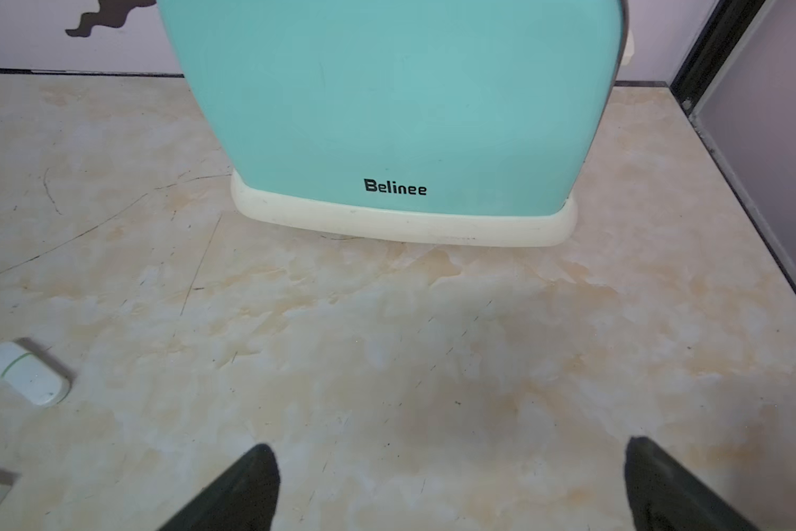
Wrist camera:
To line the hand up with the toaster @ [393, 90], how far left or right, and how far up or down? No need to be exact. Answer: Left by 3 centimeters, then up by 8 centimeters
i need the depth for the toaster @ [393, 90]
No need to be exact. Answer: 20 centimeters
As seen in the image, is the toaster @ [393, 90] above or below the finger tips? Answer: Above
